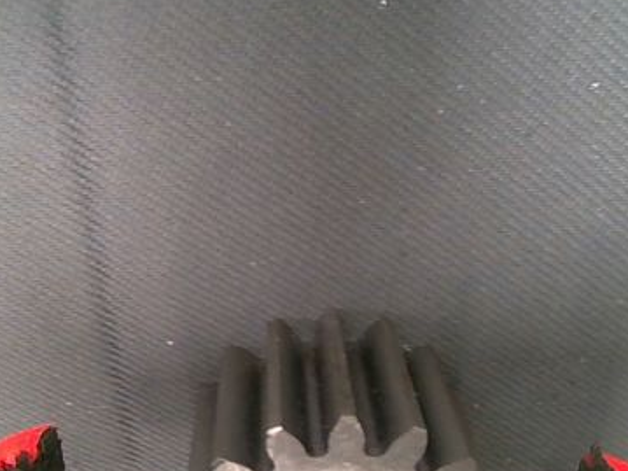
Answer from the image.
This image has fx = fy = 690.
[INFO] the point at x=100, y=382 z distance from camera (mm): 100
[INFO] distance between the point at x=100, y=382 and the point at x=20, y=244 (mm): 25
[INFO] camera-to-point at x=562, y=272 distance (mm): 100
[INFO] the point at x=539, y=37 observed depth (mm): 86
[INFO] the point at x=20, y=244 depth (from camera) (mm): 89
